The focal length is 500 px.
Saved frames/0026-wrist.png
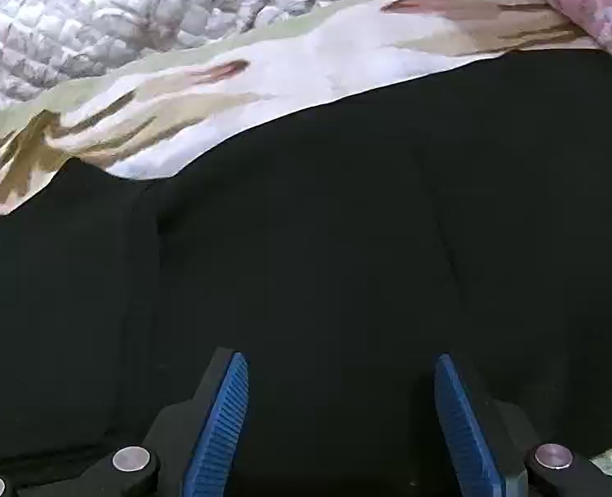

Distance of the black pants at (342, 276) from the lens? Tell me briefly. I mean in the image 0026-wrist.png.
Roughly 6.3 inches.
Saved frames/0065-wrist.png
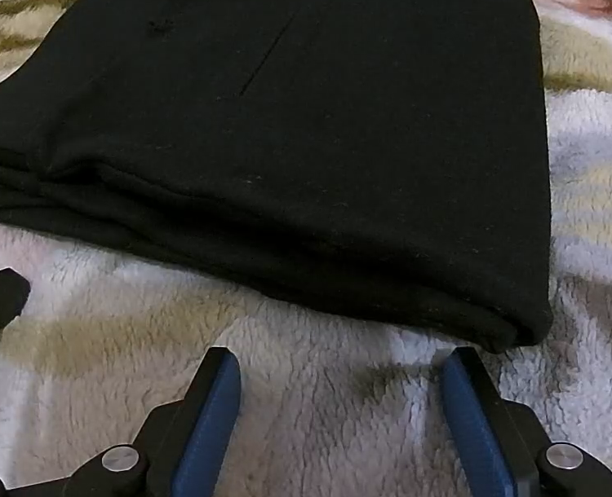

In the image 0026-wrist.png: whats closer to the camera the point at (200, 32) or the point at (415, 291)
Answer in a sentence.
The point at (415, 291) is in front.
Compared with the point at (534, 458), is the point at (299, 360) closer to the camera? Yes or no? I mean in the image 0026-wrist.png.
no
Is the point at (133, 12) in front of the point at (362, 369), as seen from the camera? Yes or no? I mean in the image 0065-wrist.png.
no
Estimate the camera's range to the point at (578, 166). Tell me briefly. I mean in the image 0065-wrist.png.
Roughly 5.9 inches.
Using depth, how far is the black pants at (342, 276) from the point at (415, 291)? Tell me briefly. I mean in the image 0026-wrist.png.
Roughly 1.0 inches.
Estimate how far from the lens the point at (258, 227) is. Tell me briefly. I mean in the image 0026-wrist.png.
Depth: 7.6 inches.
